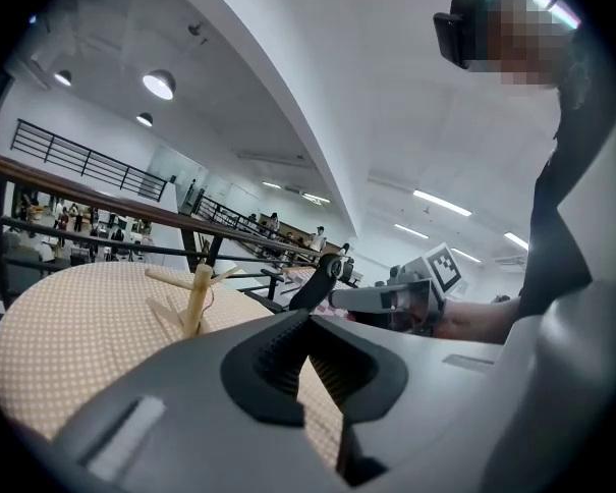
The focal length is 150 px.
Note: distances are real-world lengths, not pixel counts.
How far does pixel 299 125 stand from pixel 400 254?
6.695 m

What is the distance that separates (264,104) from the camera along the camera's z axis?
9.281 feet

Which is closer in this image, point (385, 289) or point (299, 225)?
point (385, 289)

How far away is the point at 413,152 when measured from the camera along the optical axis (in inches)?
102.11

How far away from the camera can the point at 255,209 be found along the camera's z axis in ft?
24.289

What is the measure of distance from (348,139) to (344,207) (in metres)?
1.522

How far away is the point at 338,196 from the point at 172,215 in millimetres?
2711

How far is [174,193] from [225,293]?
5640mm

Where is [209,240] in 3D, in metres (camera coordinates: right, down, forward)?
(-3.750, -0.180, 5.244)

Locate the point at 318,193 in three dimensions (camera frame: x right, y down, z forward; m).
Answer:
(0.479, -2.514, 6.929)

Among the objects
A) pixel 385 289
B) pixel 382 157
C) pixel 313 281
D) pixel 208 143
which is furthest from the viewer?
pixel 208 143

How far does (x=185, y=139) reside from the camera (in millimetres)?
4155

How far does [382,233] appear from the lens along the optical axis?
6516 mm

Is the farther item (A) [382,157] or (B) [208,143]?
(B) [208,143]

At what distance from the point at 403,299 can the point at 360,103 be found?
3029mm

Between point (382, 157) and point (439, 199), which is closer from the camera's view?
point (439, 199)

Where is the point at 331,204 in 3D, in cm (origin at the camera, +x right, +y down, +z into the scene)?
(106.4, -191.6, 673.9)

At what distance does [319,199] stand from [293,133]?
3.295 metres

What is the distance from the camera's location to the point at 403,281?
0.201 metres

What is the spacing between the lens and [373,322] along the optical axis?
0.711 feet

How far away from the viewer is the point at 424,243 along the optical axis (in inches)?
236.19

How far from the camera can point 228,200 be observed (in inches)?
270.69

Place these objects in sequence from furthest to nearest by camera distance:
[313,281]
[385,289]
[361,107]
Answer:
[361,107]
[313,281]
[385,289]
